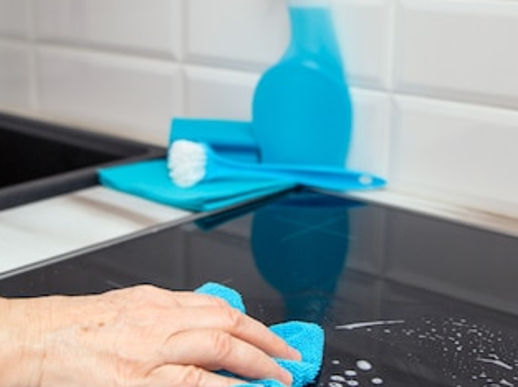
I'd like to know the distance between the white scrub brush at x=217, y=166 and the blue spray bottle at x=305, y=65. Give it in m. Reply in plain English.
Just about 0.14 m.
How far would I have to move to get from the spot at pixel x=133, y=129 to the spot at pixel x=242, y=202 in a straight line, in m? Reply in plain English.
My estimate is 0.29 m.
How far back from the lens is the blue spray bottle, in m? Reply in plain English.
Somewhere near 1.46 m.
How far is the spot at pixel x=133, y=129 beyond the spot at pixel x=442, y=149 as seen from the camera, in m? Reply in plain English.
Around 0.26 m deeper.
